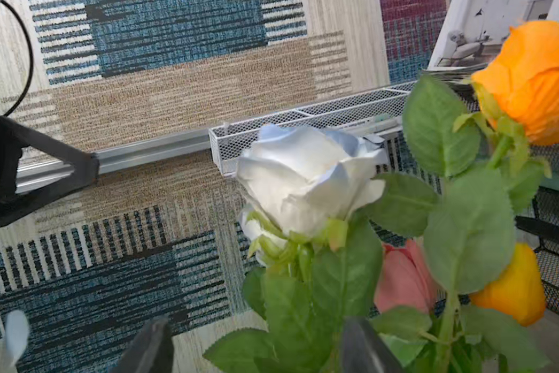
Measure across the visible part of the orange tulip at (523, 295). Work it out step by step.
Physical span ≈ 3.0 cm
Edge pixels: (500, 274), (543, 313)
Span in pixels = √((543 - 500)² + (313 - 274)²) = 58 px
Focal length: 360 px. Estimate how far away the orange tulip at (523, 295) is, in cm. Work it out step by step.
Distance from the camera = focal length × physical span / span in pixels = 360 × 3.0 / 58 = 18.6 cm
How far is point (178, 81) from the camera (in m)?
0.552
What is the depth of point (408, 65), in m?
0.643
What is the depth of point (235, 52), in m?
0.568
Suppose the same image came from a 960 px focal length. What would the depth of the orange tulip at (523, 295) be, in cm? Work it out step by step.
Distance from the camera = focal length × physical span / span in pixels = 960 × 3.0 / 58 = 49.7 cm
